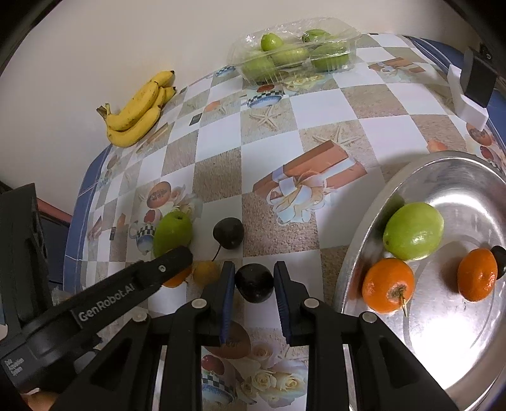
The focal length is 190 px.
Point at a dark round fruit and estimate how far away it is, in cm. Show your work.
Position in the image: (253, 279)
Endpoints: (240, 292), (270, 272)
Span in pixels = √((270 − 240)² + (292 − 272)²) = 36 px
True span ≈ 2.3 cm
Depth = focal length × true span / span in pixels = 190 × 2.3 / 36 = 12.1 cm
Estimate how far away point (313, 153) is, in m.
0.17
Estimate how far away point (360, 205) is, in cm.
13.8
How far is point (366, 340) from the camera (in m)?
0.05
